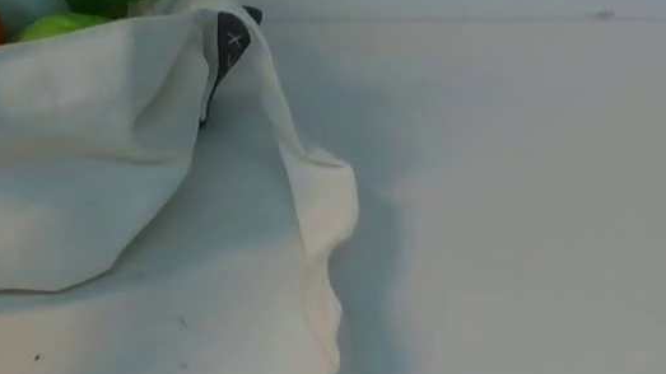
At what distance from the camera does the spot at pixel [190, 335] appear in mm? No need to be exact. Answer: 370 mm
The spot at pixel [23, 73] is it farther from camera than the spot at pixel [661, 204]? (yes/no) Answer: No
Of the spot at pixel [599, 284] and the spot at pixel [632, 24], which lies nearer to the camera? Answer: The spot at pixel [599, 284]
How do the spot at pixel [433, 197] and the spot at pixel [284, 314] compare, which is closer to the camera? Answer: The spot at pixel [284, 314]
